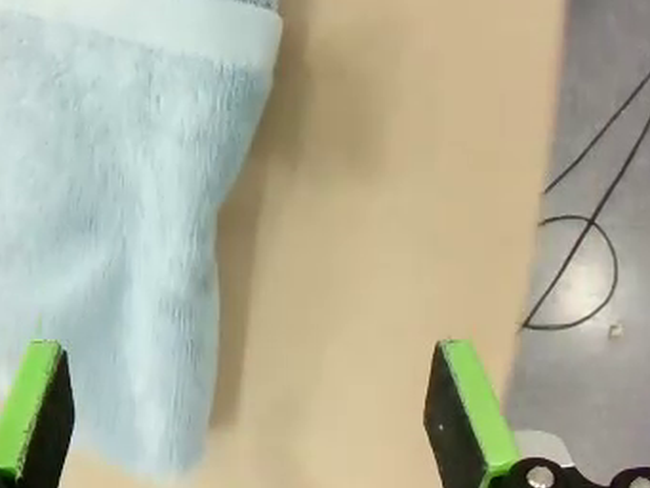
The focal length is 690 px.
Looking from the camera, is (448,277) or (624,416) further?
(624,416)

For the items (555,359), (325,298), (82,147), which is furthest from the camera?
(555,359)

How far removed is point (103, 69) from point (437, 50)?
10.5 cm

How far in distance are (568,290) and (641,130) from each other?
11.51 inches

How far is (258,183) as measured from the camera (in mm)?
227

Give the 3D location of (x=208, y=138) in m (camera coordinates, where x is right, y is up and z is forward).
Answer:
(-0.033, 0.030, 0.193)

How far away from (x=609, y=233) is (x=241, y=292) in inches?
39.43

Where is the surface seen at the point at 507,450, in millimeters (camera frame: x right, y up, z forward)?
(30, -34, 107)

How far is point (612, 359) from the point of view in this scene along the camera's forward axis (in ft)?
3.77

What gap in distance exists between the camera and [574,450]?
119.8 centimetres

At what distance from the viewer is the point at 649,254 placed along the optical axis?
1100 mm

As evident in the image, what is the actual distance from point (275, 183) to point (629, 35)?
99.7cm

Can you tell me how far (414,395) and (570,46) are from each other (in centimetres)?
95.0

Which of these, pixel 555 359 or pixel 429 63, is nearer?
pixel 429 63

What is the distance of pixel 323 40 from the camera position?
0.701 ft

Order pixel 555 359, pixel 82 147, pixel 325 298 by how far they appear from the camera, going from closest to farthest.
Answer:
pixel 82 147 < pixel 325 298 < pixel 555 359

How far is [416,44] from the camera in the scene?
21.1 cm

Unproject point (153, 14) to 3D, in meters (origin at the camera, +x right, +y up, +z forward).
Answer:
(-0.049, 0.066, 0.187)

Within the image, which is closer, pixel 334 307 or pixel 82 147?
pixel 82 147

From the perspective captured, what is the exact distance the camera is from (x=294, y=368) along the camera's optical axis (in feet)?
0.80

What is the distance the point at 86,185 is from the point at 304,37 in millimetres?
85

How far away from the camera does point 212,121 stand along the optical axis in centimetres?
19.1

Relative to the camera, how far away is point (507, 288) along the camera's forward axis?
227 mm
